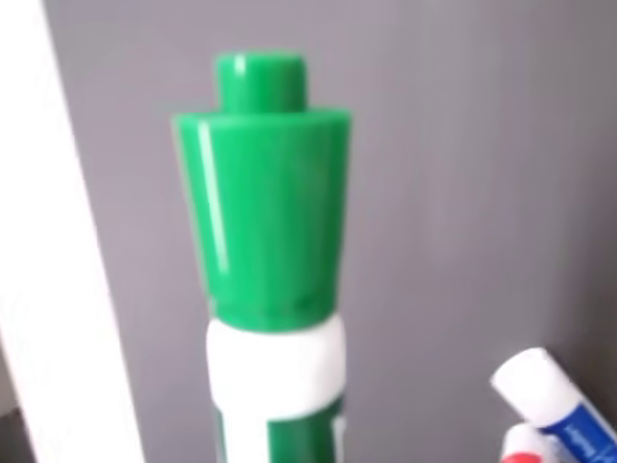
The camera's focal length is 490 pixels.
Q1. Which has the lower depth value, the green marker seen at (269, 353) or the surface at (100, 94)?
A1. green marker seen at (269, 353)

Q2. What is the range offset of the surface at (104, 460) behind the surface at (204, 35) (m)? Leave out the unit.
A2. 0.118

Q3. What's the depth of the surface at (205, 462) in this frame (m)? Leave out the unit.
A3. 0.250

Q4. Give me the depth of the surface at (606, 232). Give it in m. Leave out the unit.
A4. 0.137

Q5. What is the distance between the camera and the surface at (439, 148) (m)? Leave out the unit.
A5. 0.152

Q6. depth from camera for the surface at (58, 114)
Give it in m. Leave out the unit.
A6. 0.228

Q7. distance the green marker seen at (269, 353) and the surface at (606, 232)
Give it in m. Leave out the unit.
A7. 0.116

